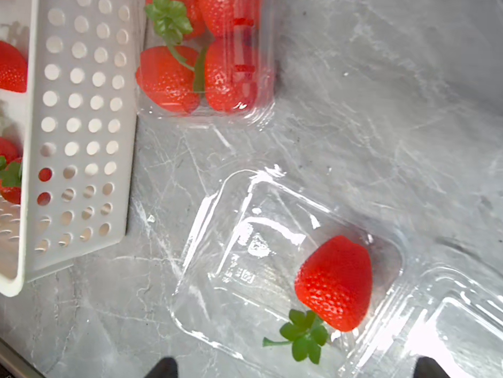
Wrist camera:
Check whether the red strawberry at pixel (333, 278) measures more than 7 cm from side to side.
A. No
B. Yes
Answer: A.
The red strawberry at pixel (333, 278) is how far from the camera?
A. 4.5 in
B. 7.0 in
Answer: B.
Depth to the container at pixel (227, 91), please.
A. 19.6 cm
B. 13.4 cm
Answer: A.
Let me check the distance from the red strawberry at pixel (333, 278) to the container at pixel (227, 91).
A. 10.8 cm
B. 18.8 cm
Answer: A.
